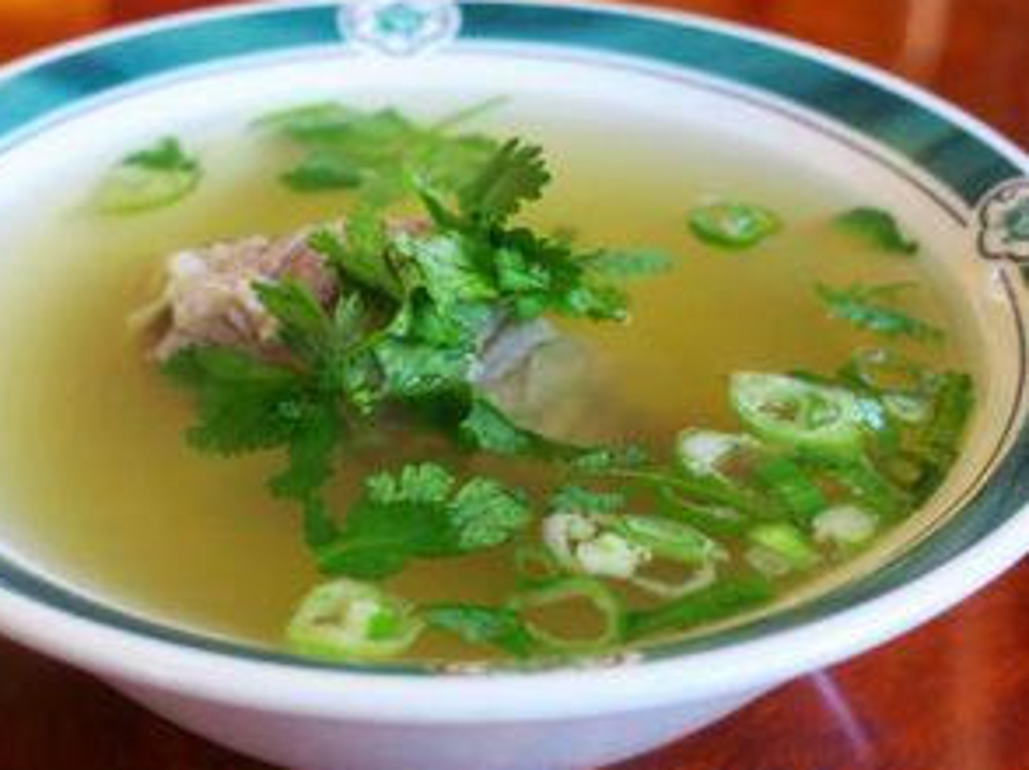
The photo places the sliced green onion @ (803,414) at a depth of 11.5 inches.
The scene depth at the soup @ (439,386) is 11.5 inches.
The chunk of meat @ (246,323) is at a depth of 12.0 inches.
The difference in camera distance, point (309,173) minus point (1009,659), is 2.5 inches.
